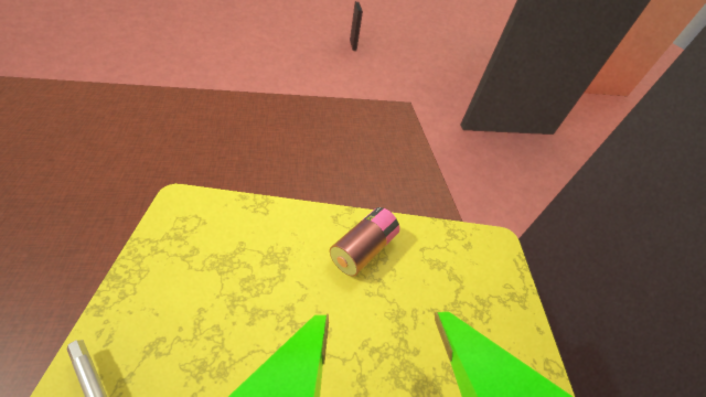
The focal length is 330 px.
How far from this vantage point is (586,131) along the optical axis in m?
2.192

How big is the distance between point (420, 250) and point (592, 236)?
43.9cm

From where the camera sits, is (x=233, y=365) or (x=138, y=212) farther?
(x=138, y=212)

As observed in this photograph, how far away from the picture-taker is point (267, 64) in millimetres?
2181

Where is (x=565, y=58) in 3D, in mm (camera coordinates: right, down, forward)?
(1099, -722, 1709)

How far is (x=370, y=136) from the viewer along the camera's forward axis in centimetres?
34.7

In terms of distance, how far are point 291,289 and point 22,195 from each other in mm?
208

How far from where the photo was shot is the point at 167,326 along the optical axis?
19.2 centimetres

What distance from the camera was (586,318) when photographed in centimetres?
54.7

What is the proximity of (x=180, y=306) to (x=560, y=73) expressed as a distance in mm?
2118

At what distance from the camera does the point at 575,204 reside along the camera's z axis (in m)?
0.569

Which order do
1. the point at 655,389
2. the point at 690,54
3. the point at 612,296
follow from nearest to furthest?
1. the point at 690,54
2. the point at 655,389
3. the point at 612,296

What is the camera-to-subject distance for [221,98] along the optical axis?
1.161ft

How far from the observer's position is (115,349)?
0.594ft

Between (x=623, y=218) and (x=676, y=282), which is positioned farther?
(x=623, y=218)

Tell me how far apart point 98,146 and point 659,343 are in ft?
2.252

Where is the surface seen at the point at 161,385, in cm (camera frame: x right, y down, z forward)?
(-10.0, 9.8, 17.3)
